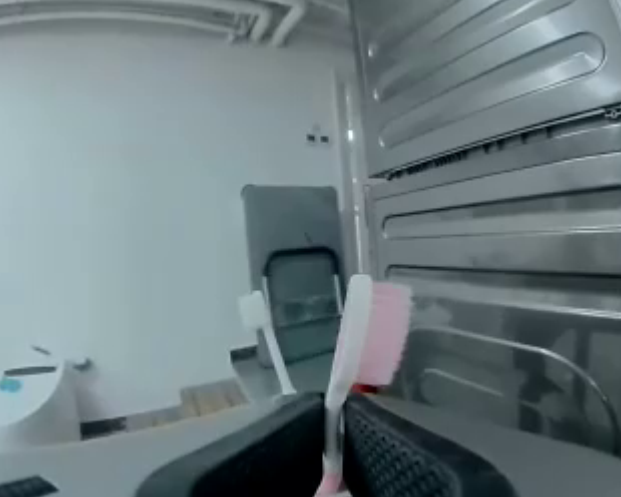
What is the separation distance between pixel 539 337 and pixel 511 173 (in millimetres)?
213

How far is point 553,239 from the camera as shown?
0.942 ft

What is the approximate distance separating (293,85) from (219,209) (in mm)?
1064

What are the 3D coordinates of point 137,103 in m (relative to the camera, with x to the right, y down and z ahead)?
(-1.072, -0.870, 1.631)

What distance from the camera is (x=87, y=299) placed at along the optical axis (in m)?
1.514

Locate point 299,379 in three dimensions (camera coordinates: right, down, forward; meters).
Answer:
(-0.069, 0.729, 1.619)

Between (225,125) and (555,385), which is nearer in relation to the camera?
(555,385)

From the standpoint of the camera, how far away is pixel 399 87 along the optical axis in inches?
18.96

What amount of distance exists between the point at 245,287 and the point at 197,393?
706mm

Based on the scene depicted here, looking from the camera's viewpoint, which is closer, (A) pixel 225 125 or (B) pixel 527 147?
(B) pixel 527 147

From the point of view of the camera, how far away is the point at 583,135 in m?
0.240

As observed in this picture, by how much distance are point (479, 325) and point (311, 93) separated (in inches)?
84.96

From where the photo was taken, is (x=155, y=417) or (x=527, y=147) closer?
(x=527, y=147)

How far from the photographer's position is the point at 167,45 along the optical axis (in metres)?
1.688

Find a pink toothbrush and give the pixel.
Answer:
(349,359)

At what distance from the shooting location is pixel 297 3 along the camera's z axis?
5.139ft

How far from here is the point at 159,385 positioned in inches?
65.19

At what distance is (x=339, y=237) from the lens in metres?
1.992
